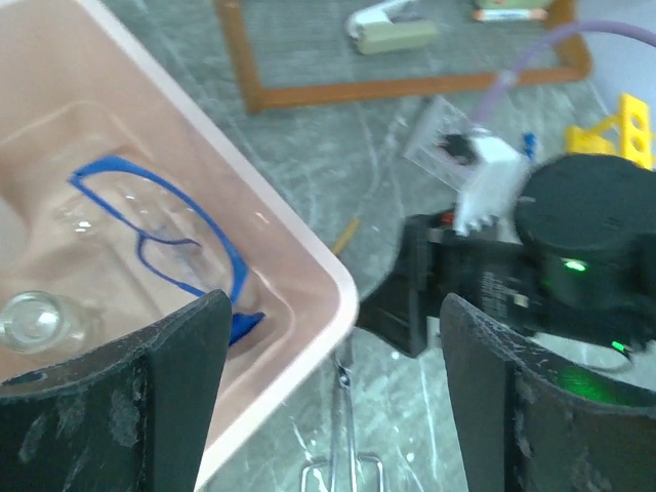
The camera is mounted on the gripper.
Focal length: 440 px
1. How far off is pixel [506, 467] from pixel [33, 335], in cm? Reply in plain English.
Close to 28.6 cm.
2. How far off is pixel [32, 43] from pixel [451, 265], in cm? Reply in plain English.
Close to 31.3 cm.
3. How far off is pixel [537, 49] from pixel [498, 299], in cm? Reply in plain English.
Close to 49.7 cm.
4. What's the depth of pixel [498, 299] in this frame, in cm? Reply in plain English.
Estimated at 27.8 cm.
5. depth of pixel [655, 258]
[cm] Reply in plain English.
It's about 18.8 cm away.
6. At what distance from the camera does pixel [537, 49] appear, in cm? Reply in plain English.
Around 61.2 cm.
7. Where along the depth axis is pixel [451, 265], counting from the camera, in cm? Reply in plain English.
About 29.1 cm.
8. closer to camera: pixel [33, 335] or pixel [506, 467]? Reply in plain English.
Pixel [506, 467] is closer to the camera.
